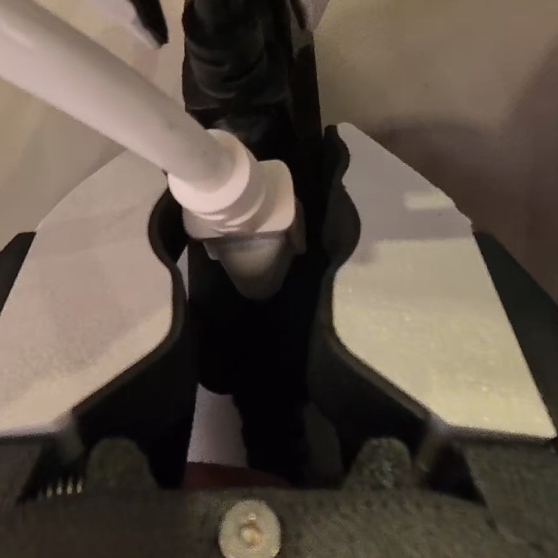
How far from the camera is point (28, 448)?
64mm

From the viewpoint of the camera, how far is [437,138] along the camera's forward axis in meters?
0.155

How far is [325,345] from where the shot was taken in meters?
0.076

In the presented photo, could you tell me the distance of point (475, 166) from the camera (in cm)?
15.4

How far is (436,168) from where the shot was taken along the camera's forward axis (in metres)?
0.155

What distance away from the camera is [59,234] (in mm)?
89

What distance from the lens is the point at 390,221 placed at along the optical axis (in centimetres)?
9.5
